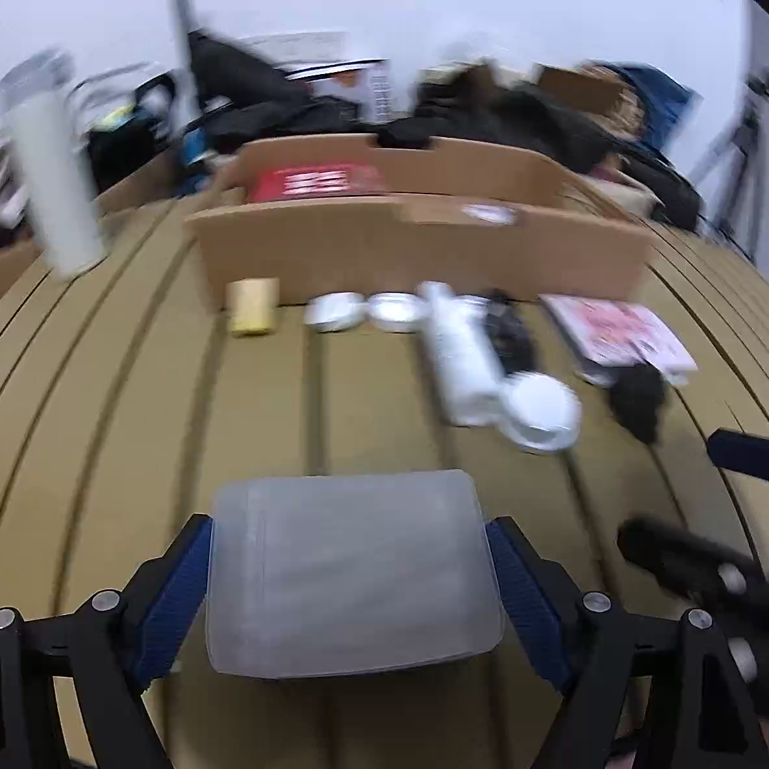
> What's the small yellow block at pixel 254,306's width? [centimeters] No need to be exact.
Something like 3 centimeters.
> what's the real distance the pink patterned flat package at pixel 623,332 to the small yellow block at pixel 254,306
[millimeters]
Just about 232 millimeters.
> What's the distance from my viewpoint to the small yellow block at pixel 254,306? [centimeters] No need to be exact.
22 centimeters.
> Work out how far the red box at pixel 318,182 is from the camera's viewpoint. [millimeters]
I'd estimate 309 millimeters.
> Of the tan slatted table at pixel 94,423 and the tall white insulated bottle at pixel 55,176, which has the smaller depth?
The tan slatted table, it seems.
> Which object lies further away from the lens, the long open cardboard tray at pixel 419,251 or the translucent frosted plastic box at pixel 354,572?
The long open cardboard tray is further.
